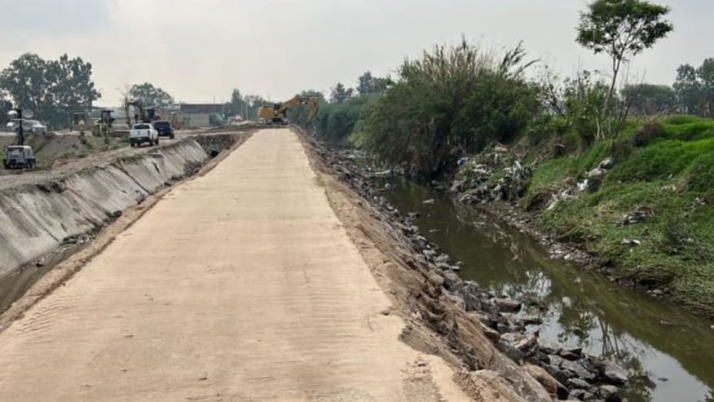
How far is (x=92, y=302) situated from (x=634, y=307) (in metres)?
10.7

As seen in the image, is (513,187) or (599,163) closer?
(599,163)

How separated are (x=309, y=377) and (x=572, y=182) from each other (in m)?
19.8

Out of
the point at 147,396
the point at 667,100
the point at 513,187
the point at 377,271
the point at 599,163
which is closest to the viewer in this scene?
the point at 147,396

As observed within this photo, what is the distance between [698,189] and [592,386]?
976 cm

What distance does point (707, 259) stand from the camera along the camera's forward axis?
14.5 meters

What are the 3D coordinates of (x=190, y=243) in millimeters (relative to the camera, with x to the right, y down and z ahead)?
(-3055, 776, 12072)

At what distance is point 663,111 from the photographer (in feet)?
87.1

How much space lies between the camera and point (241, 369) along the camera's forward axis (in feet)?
20.2

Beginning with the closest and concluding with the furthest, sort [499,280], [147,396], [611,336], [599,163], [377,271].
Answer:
[147,396], [377,271], [611,336], [499,280], [599,163]

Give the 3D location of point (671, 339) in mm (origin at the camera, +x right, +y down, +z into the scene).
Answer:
(5548, 2461, 12176)

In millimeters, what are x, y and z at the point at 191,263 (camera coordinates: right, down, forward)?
(-2605, 990, 10387)

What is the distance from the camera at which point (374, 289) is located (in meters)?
8.93

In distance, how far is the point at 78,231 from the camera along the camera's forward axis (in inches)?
795

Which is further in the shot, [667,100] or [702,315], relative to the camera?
[667,100]

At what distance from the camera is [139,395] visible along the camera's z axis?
5.56 metres

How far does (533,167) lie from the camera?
28.8 metres

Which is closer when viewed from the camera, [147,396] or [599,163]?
[147,396]

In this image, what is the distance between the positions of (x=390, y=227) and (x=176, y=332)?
11836 mm

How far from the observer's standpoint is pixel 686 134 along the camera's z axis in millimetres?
22177

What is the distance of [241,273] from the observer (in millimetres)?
9732

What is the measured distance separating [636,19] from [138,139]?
29289 millimetres

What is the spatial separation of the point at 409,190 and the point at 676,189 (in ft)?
63.5
